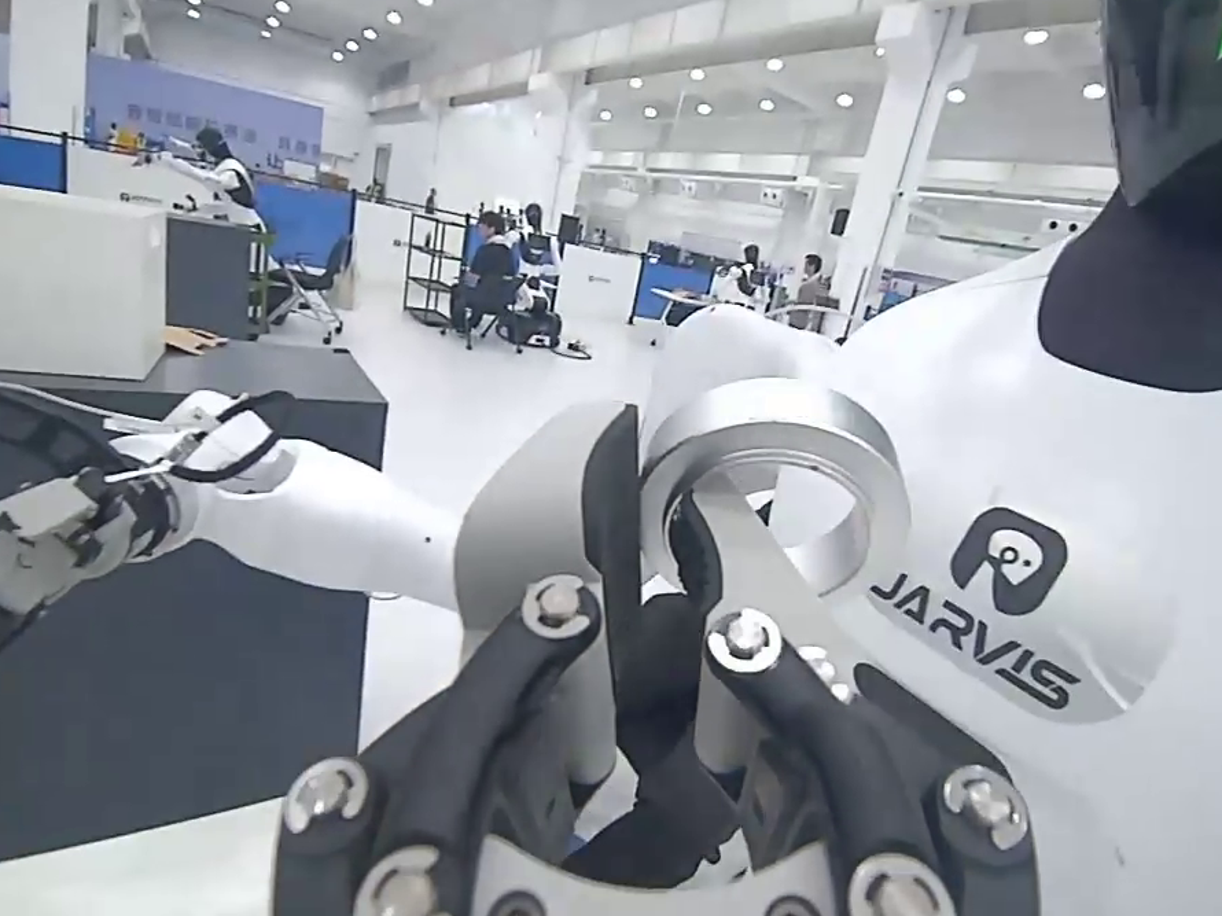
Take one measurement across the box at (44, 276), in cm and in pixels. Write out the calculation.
Real size ≈ 23.8 cm
Edges: (36, 371), (52, 193)
Apparent size = √((52 − 36)² + (371 − 193)²) = 179 px
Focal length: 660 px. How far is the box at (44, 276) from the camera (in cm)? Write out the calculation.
Depth = focal length × real size ÷ apparent size = 660 × 23.8 ÷ 179 = 87.8 cm
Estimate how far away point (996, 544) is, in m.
0.215
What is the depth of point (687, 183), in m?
7.111
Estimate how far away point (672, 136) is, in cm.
714.5
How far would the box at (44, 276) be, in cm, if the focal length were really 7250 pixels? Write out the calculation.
Depth = focal length × real size ÷ apparent size = 7250 × 23.8 ÷ 179 = 964.0 cm
